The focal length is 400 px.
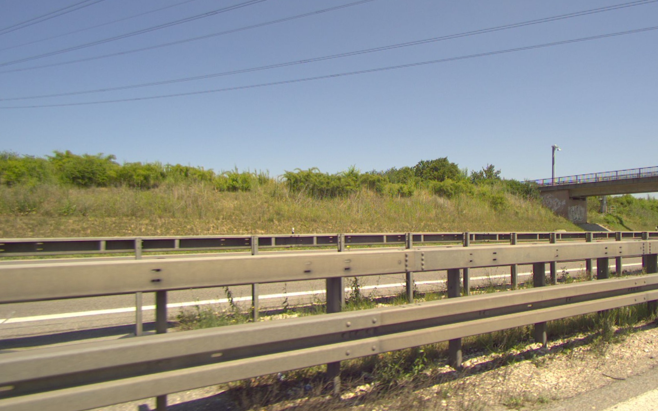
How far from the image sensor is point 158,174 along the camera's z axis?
102 feet

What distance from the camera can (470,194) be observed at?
152 ft

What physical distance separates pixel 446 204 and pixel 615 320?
121 feet

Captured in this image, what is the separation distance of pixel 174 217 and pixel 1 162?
33.4 ft

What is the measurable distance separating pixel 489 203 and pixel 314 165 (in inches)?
850

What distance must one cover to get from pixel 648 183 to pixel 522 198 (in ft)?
44.1

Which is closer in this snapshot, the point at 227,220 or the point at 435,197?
the point at 227,220

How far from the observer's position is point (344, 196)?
120 feet

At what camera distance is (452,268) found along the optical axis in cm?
363

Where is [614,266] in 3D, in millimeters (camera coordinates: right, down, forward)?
(7793, 1606, 10475)

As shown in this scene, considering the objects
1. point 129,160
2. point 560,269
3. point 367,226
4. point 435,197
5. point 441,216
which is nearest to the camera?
point 560,269

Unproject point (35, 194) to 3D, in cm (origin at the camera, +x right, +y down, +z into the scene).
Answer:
(-1703, -62, 2469)

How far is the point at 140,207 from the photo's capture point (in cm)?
2684

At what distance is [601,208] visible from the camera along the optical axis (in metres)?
55.6

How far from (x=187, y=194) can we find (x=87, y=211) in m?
6.42

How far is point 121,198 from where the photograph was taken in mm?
27155

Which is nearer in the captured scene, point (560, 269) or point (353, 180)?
point (560, 269)

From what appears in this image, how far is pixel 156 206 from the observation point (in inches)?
1092

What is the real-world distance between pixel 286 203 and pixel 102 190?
12653 millimetres

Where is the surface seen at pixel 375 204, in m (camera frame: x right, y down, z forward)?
(4.32, -0.08, 37.08)

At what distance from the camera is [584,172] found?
1902 inches

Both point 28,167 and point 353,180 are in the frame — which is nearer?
point 28,167

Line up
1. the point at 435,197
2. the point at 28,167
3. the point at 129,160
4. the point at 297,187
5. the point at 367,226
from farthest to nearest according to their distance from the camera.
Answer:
the point at 435,197, the point at 297,187, the point at 367,226, the point at 129,160, the point at 28,167
